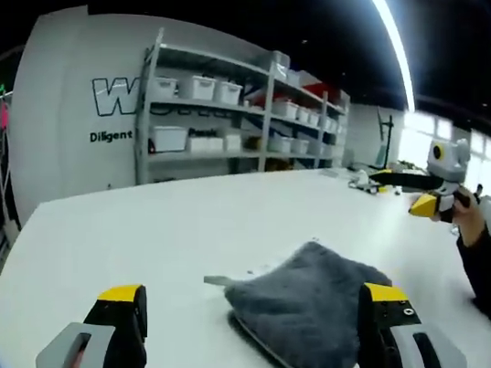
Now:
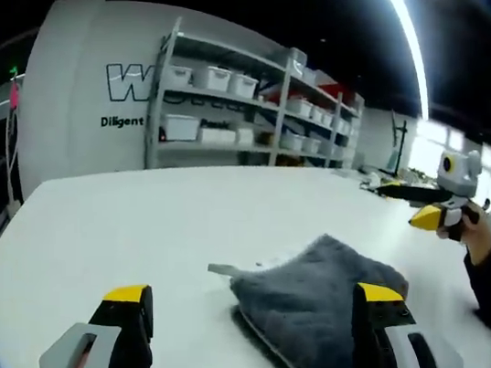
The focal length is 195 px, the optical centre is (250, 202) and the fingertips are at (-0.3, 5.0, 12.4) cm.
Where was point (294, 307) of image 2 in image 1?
[280, 310]
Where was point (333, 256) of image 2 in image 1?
[317, 261]
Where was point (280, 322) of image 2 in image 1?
[269, 324]
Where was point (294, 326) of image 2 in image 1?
[283, 327]
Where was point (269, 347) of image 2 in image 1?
[263, 347]
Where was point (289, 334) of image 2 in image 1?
[278, 335]
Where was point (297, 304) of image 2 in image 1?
[283, 307]
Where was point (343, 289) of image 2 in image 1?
[326, 291]
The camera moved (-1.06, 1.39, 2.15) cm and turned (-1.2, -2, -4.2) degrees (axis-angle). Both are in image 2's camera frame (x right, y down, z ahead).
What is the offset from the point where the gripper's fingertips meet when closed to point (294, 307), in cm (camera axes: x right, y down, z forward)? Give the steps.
Match in image 1: (280, 310)
Lens distortion: too large to triangulate
Depth ≈ 15.9 cm
Right of the camera ≈ 4.1 cm
Down from the camera ≈ 9.8 cm
Offset = (right, down, depth) − fingertips = (4.1, 9.8, 15.9) − (-0.3, 5.0, 12.4) = (4.4, 4.8, 3.5) cm
If I closed now, would that point be between the fingertips? no
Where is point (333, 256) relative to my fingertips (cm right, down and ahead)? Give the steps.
Match in image 1: (317, 261)
Lens distortion: too large to triangulate
Depth ≈ 24.2 cm
Right of the camera ≈ 11.3 cm
Down from the camera ≈ 7.4 cm
Offset = (right, down, depth) − fingertips = (11.3, 7.4, 24.2) − (-0.3, 5.0, 12.4) = (11.6, 2.4, 11.8) cm
If I closed now, would that point be between the fingertips? no
